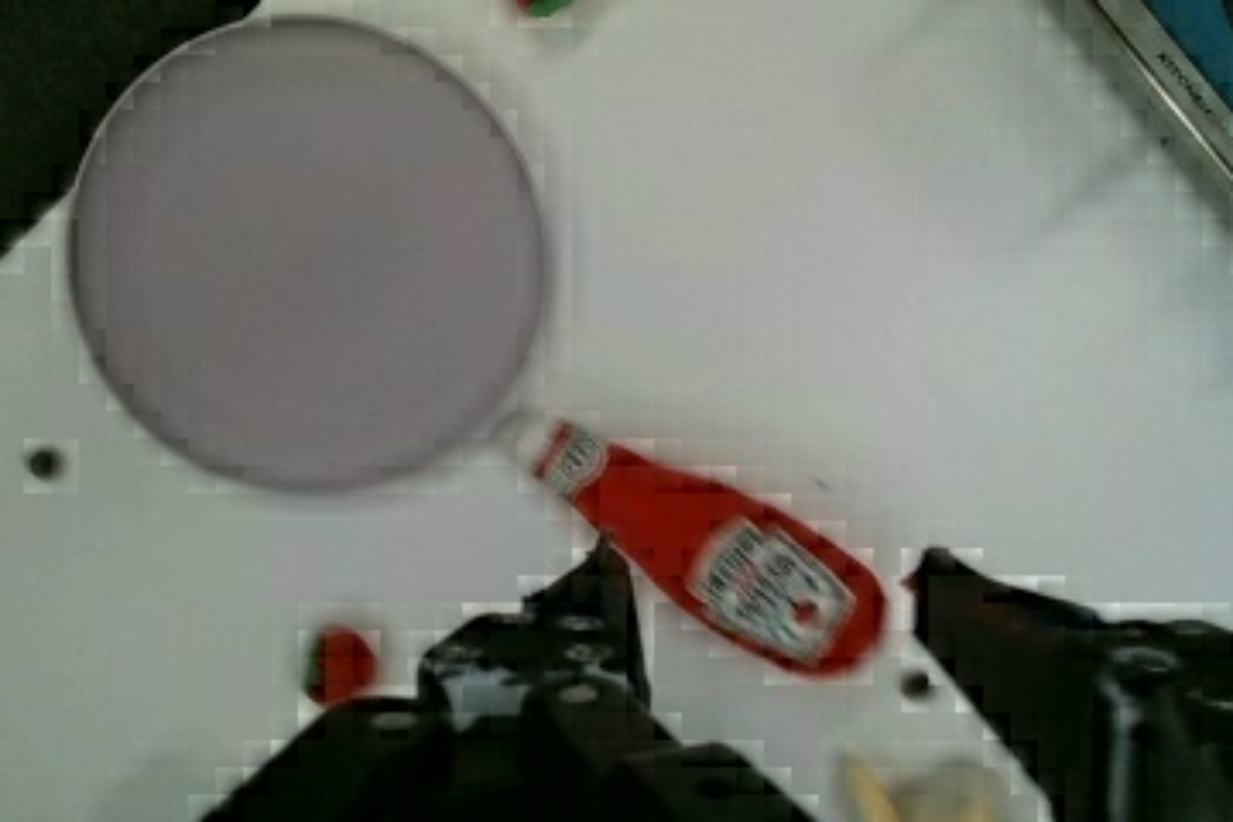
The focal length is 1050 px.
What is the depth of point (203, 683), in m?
0.534
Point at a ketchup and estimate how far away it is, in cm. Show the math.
Location: (707, 553)
Edge pixels: (543, 454), (876, 644)
Span in the image = sqrt((876 - 543)**2 + (644 - 454)**2) = 383 px
Real span ~ 18.3 cm
Distance = focal length * real span / span in the image = 1050 * 18.3 / 383 = 50.2 cm
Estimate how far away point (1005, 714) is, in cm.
15.2
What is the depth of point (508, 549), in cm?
53.7
